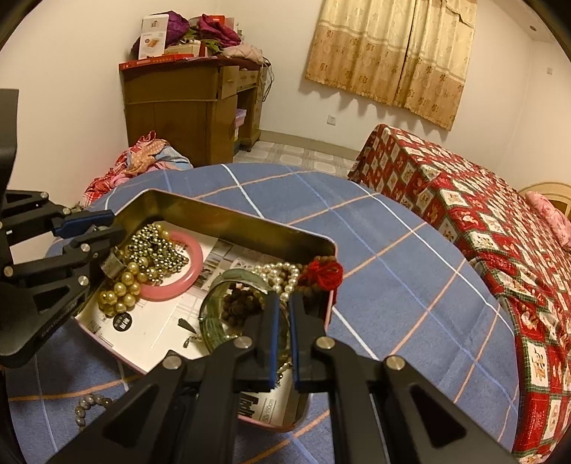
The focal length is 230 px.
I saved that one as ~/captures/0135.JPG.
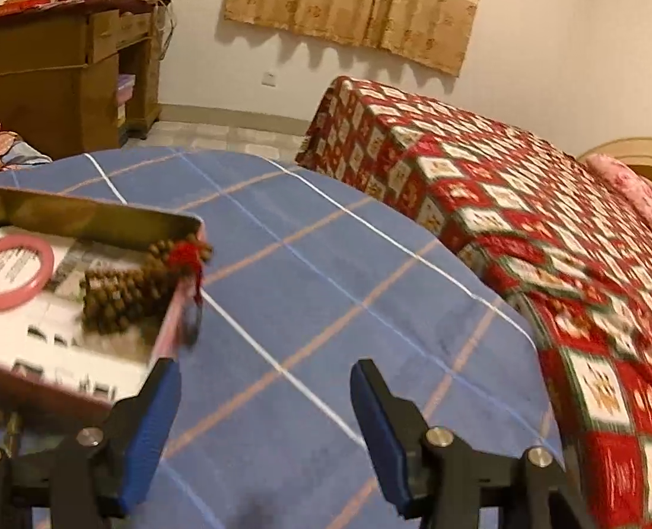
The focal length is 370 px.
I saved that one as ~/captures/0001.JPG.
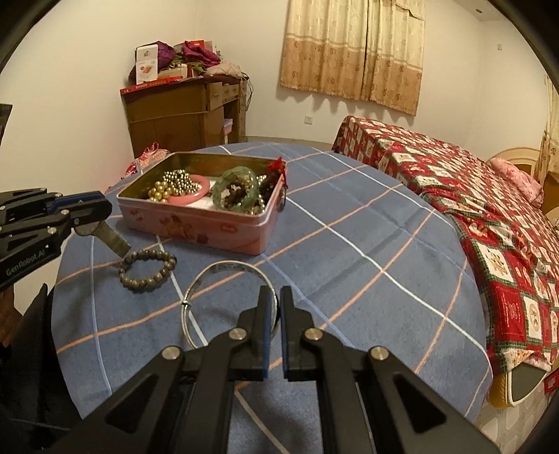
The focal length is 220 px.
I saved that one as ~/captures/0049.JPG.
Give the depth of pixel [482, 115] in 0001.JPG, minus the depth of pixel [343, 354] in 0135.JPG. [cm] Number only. 232.3
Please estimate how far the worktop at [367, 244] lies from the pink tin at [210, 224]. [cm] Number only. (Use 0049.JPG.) 18.2
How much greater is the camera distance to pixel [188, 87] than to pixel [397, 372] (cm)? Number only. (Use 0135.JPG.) 80.3
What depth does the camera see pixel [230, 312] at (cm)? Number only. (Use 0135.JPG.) 16.1
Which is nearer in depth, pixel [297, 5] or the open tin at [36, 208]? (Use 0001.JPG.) open tin at [36, 208]
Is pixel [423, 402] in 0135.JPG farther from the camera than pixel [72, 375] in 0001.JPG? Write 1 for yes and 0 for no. 0
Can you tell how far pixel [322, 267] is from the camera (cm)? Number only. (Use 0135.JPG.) 15.4
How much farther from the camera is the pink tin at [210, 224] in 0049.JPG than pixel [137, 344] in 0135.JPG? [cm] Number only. 7.4
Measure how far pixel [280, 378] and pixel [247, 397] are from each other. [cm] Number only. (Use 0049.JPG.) 2.8
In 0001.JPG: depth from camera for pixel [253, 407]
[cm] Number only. 19.6
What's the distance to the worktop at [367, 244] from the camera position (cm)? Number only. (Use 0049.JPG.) 24.3
